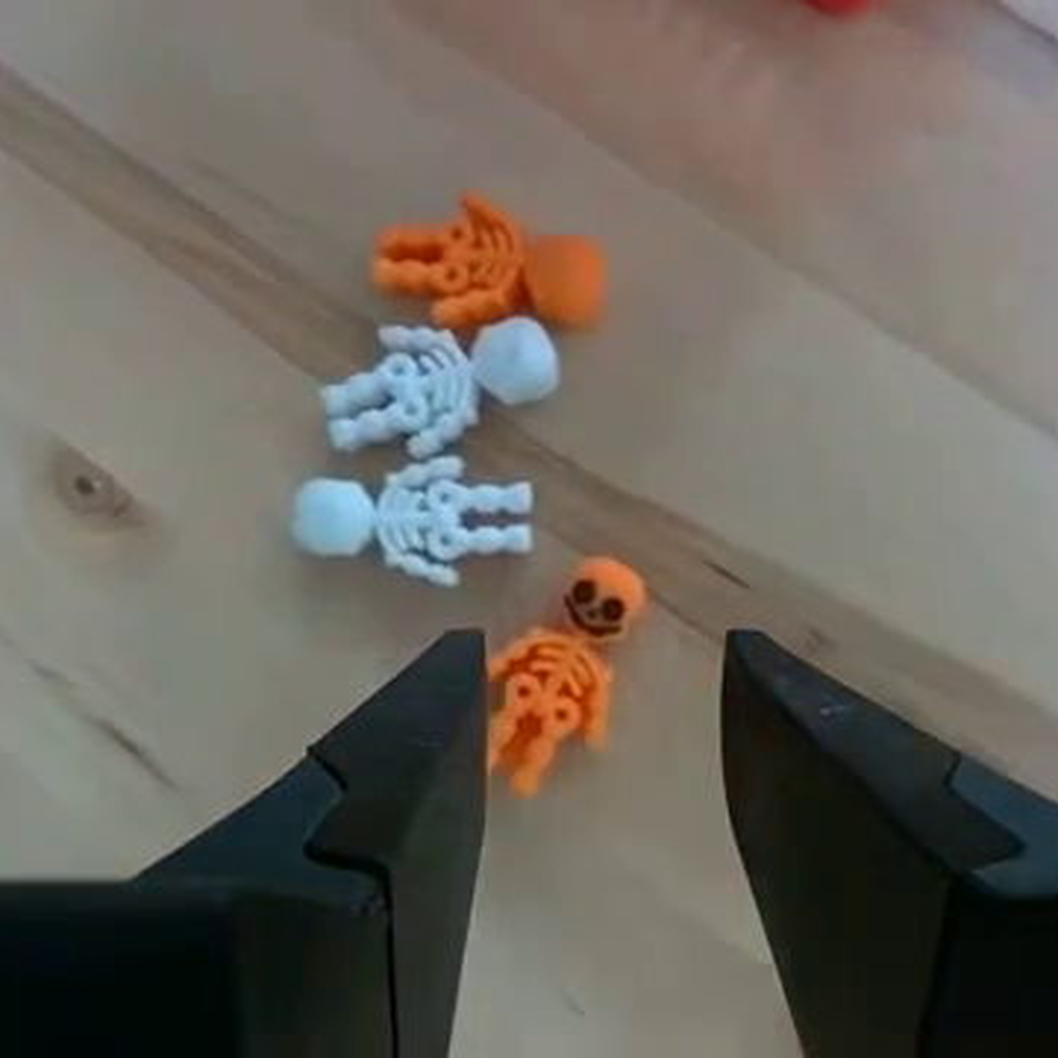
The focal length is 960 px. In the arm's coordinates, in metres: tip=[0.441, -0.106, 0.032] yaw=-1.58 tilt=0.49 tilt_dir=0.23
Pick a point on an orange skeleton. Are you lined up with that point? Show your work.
Orange skeleton: pixel (562, 674)
Spot straight below the gripper: (631, 675)
Offset right in the picture ≈ -0.009 m
Offset up in the picture ≈ 0.000 m
Picture right, in the arm's axes = (cos(yaw), sin(yaw)) = (cos(-1.58), sin(-1.58)) = (-0.009, -1.000)
Picture up, in the arm's axes = (-sin(yaw), cos(yaw)) = (1.000, -0.009)
Move = offset right * picture right + offset up * picture up = -0.009 * (-0.009, -1.000) + 0.000 * (1.000, -0.009) = (0.000, 0.009) m
New position = tip + move = (0.441, -0.106) + (0.000, 0.009) = (0.441, -0.097) m
Distance to move = sqrt(0.000^2 + 0.009^2) = 0.009 m
Lined up (within 0.02 m)? 0.009 < 0.02, so yes
